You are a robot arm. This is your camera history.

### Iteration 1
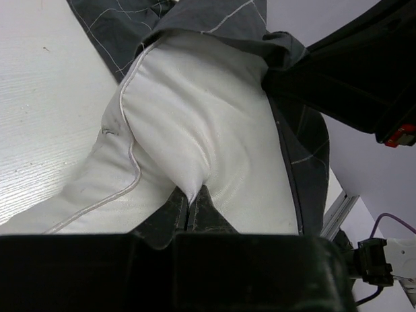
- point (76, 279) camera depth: 31 millimetres.
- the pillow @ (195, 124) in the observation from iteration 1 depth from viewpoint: 153 millimetres.
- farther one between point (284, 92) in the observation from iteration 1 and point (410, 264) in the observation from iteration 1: Point (410, 264) in the observation from iteration 1.

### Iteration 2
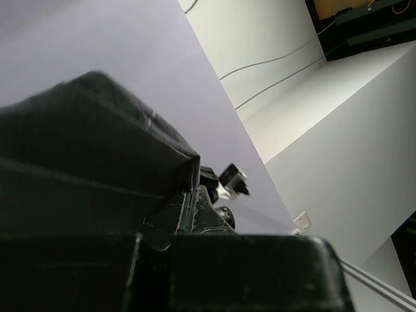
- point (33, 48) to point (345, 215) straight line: 1350 millimetres.
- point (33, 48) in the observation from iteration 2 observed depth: 636 millimetres.
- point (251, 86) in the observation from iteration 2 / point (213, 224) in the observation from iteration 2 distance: 1565 millimetres.
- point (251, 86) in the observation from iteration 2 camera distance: 1570 millimetres.
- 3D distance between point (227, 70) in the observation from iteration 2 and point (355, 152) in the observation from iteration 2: 789 millimetres.
